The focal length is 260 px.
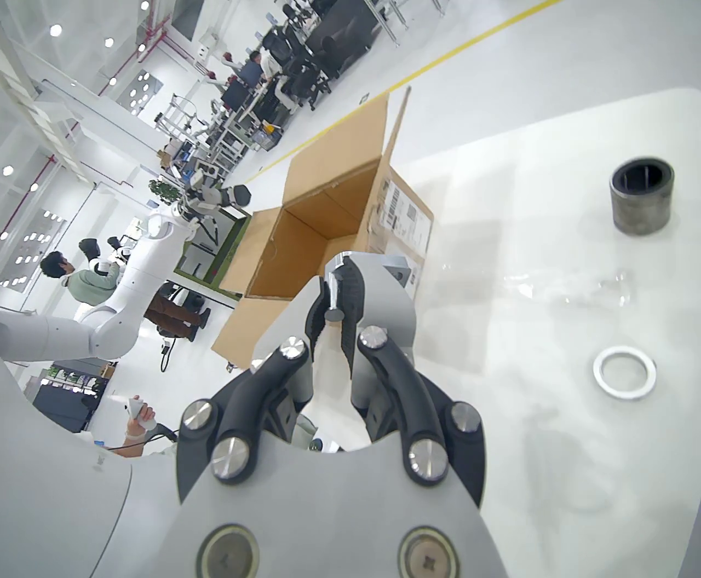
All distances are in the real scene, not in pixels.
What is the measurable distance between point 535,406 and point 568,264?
17.3 cm

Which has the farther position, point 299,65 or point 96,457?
point 299,65

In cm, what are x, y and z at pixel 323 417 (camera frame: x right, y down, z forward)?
(-3.1, 25.9, 48.2)

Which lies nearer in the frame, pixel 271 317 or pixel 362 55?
pixel 271 317

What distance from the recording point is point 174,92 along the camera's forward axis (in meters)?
5.511

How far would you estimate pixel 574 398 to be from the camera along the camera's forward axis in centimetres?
24.8

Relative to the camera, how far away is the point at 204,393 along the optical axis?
7.123 feet

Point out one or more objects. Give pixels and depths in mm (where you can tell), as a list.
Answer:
- box (333,163): 484 mm
- flat metal ring (597,374)
- dark metal cylinder (641,196)

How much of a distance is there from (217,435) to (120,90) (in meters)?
7.926

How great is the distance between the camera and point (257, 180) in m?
4.267

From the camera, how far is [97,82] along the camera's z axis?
493.5cm

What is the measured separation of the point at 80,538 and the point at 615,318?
58.9 centimetres

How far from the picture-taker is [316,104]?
3863 mm

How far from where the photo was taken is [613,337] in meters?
0.243

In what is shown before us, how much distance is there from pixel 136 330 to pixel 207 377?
75.34 inches

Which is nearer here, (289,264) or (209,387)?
(289,264)

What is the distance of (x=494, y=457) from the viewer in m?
0.278

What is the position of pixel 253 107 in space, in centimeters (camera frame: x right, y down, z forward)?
(-144.0, -287.9, 427.5)
